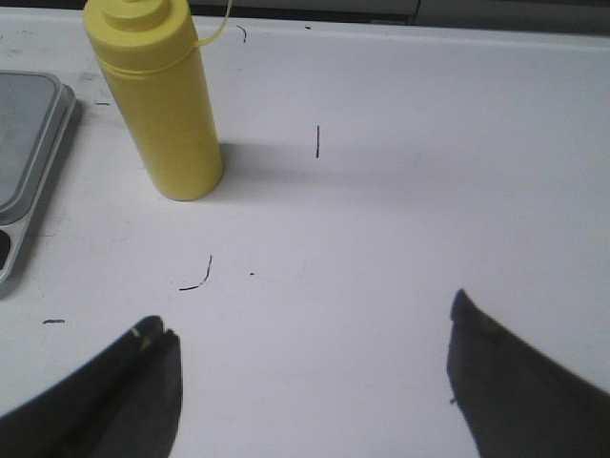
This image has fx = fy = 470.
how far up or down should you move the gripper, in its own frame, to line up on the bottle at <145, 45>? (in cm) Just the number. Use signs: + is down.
-6.8
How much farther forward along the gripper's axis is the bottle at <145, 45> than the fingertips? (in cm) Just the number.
18.2
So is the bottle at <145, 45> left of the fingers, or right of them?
left
